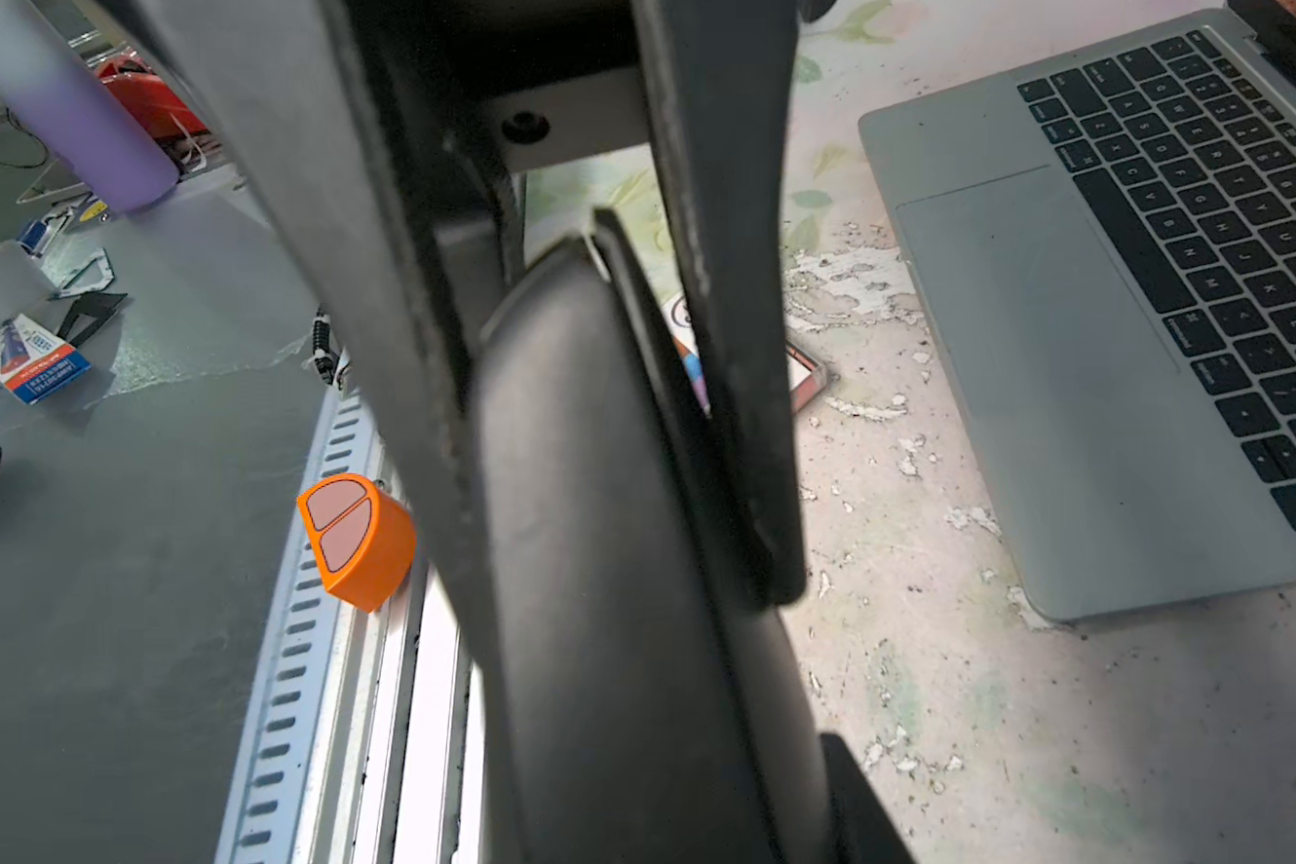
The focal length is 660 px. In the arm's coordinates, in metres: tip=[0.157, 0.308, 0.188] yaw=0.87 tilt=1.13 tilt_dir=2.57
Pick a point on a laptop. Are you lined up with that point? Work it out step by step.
Laptop: at (1055, 390)
Where the gripper would land if lowered vertically: (813, 862)
Offset right in the image ≈ 0.126 m
Offset up in the image ≈ 0.160 m
Image right, in the arm's axes = (cos(yaw), sin(yaw)) = (cos(0.87), sin(0.87)) = (0.645, 0.764)
Image up, in the arm's axes = (-sin(yaw), cos(yaw)) = (-0.764, 0.645)
Move = offset right × image right + offset up × image up = 0.126 × (0.645, 0.764) + 0.160 × (-0.764, 0.645) = (-0.041, 0.199) m
Goal = tip + move = (0.157, 0.308) + (-0.041, 0.199) = (0.116, 0.507) m
Length of the move = √((-0.041)² + 0.199²) = 0.203 m
Lined up (within 0.02 m)? 0.203 ≥ 0.02, so no
